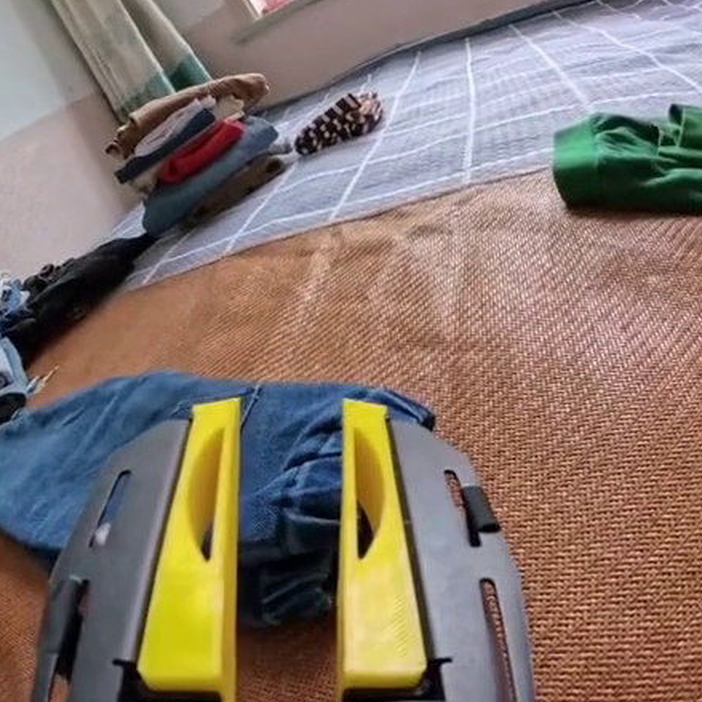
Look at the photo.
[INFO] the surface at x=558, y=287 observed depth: 49.4 cm.
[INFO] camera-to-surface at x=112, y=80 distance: 261.5 cm.
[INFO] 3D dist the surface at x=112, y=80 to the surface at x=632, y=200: 336.8 cm.
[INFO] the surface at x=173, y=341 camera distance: 82.0 cm.
